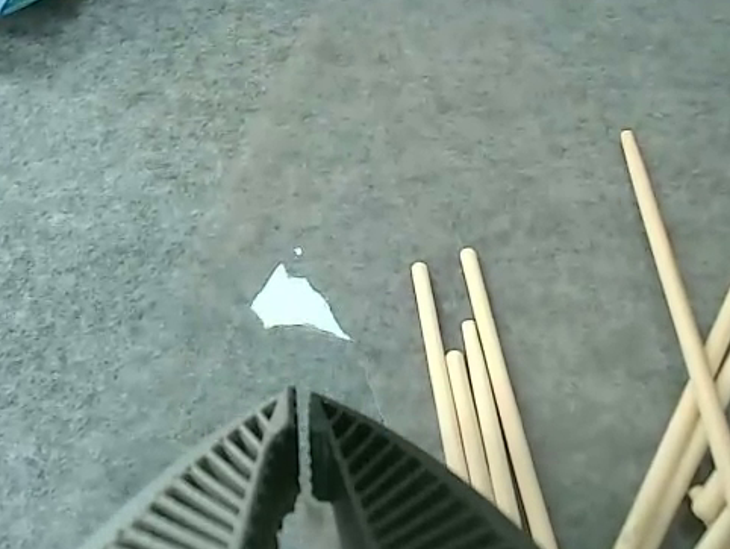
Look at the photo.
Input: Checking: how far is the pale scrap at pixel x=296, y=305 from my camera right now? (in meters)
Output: The pale scrap at pixel x=296, y=305 sits about 0.24 meters away.
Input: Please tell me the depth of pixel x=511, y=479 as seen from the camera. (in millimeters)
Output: I'd estimate 195 millimeters.
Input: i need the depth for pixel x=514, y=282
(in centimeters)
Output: It's about 23 centimeters away.
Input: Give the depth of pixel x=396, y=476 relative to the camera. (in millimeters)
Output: The depth is 107 millimeters.
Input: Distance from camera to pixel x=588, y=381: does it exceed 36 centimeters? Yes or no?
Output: no
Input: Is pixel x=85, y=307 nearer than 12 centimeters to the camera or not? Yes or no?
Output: no
